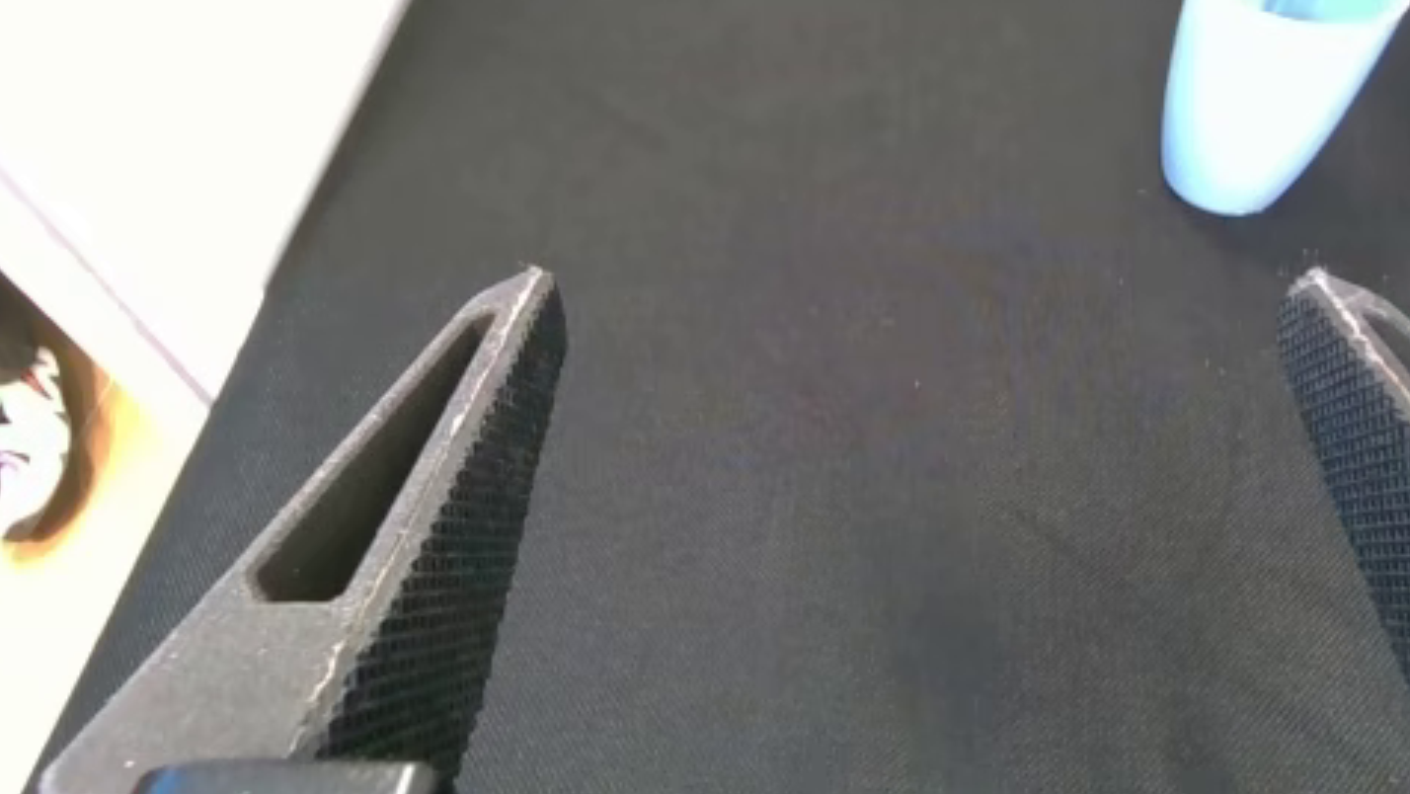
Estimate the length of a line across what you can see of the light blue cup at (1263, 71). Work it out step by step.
Physical span ~ 6.9 cm
Opposite edges: (1176, 35), (1348, 106)
Apparent span = sqrt((1348 - 1176)**2 + (106 - 35)**2) = 186 px
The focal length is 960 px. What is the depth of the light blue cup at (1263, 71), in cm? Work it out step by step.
Distance from the camera = focal length * physical span / apparent span = 960 * 6.9 / 186 = 35.6 cm
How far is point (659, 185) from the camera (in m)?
0.42
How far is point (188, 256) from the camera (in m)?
0.40
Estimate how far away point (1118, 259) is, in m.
0.40
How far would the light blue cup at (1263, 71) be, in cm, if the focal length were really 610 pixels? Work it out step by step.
Distance from the camera = focal length * physical span / apparent span = 610 * 6.9 / 186 = 22.6 cm
